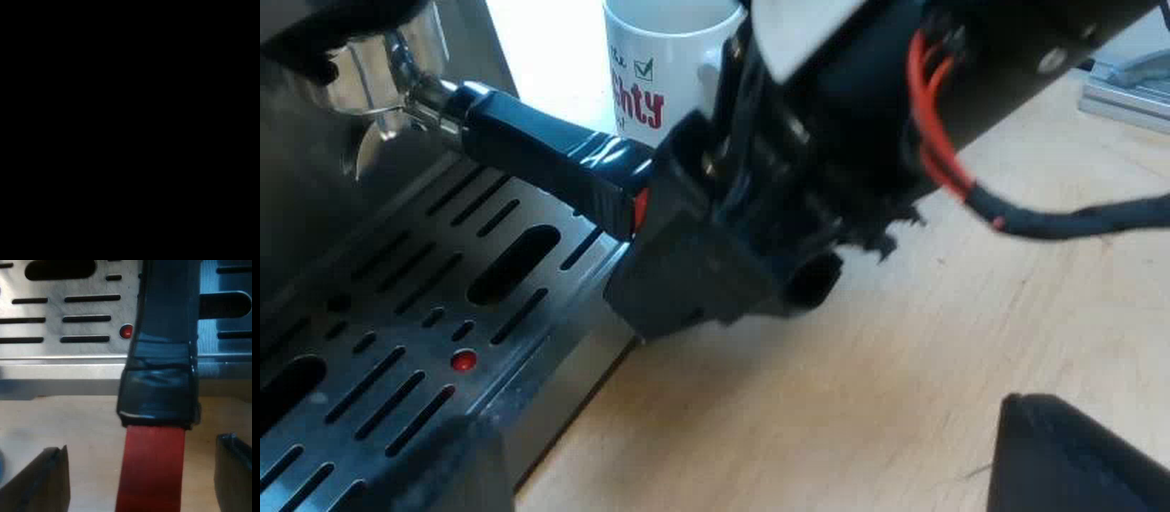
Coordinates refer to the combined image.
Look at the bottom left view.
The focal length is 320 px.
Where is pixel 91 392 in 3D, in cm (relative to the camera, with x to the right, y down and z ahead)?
(-2.7, 0.5, 24.8)

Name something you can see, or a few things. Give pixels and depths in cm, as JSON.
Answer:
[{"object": "light wooden table", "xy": [25, 417], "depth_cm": 28.6}, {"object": "metal holder", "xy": [164, 365], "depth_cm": 10.3}]

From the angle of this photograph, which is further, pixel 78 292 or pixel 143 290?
pixel 78 292

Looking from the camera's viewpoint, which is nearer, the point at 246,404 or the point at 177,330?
the point at 177,330

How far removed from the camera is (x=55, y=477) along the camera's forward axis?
10.4 centimetres

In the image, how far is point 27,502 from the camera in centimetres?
8.1

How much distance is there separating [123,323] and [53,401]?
0.102 metres

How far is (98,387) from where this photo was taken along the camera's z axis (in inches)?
9.44

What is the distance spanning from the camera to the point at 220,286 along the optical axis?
0.221m

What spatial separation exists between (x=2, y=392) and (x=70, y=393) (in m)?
0.055

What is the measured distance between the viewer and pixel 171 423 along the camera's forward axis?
9.9 centimetres

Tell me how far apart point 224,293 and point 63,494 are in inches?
6.75

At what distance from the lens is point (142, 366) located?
105mm

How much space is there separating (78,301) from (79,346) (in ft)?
0.119

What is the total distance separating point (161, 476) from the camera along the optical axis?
0.099 meters

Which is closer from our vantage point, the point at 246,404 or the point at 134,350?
the point at 134,350

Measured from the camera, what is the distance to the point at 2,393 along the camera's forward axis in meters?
0.261

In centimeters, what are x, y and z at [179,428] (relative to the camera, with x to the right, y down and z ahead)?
(1.7, 1.4, 10.1)
